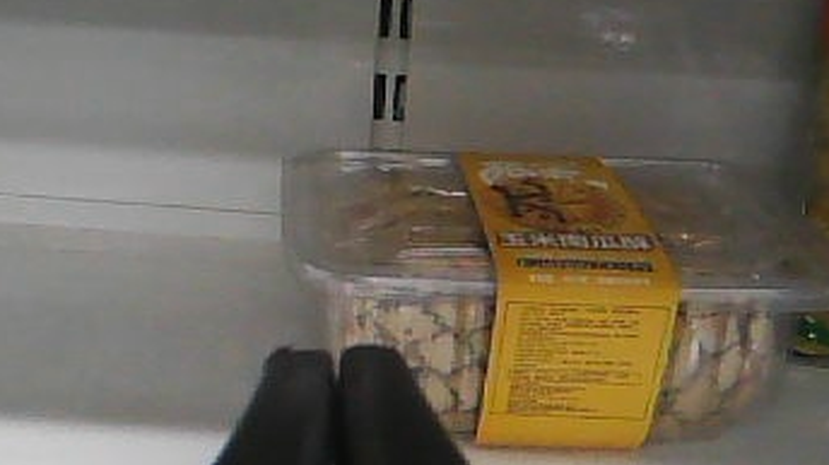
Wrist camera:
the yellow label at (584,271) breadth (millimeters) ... 71
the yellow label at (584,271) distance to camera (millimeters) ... 473
